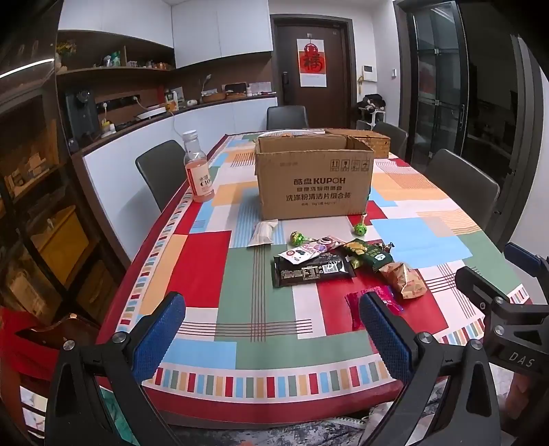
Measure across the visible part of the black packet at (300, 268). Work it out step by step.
Real span ≈ 12.6 cm
Edge pixels: (272, 272), (349, 262)
Span in the image = √((349 − 272)² + (272 − 262)²) = 78 px
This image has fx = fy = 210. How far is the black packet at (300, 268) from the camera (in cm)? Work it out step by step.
Depth = focal length × real span / span in the image = 210 × 12.6 / 78 = 33.9 cm
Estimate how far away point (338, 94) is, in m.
2.158
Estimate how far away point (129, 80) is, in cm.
119.4
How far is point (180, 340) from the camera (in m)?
0.247
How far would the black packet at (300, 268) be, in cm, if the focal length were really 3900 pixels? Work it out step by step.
Depth = focal length × real span / span in the image = 3900 × 12.6 / 78 = 630.0 cm
